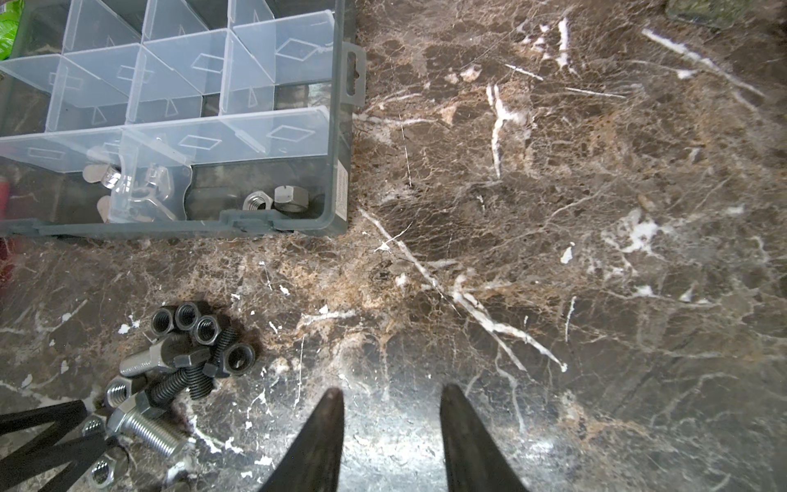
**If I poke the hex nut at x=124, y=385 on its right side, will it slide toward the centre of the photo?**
no

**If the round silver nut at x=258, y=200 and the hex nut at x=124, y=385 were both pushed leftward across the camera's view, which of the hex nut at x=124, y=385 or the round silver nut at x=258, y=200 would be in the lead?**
the hex nut

